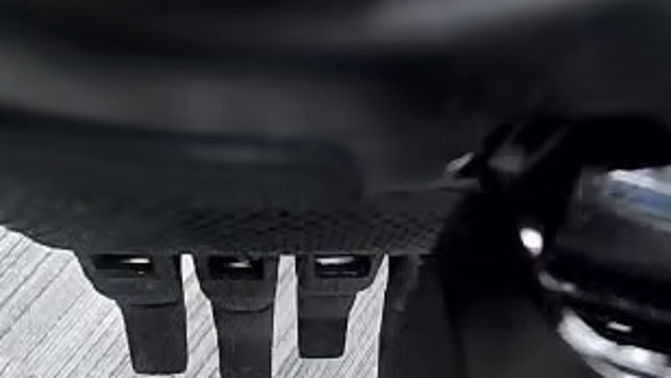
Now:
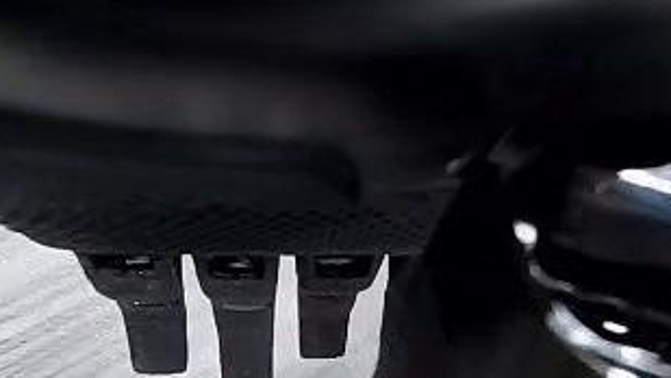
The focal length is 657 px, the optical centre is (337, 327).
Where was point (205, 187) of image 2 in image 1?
on the gripper
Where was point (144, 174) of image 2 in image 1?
on the gripper
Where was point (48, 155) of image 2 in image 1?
on the gripper
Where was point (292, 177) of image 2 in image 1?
on the gripper
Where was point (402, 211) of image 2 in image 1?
on the gripper
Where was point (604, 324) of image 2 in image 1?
on the gripper
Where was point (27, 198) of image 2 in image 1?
on the gripper
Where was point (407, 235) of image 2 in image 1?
on the gripper
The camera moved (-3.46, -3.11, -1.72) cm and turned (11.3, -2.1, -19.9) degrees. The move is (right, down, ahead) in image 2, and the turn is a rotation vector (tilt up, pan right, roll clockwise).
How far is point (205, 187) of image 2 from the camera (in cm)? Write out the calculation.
Same point in image 1: it moves with the camera, so can't triangulate
Depth by eye ~ 7.0 cm
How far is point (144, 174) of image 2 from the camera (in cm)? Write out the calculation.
Same point in image 1: it moves with the camera, so can't triangulate
Depth by eye ~ 6.8 cm
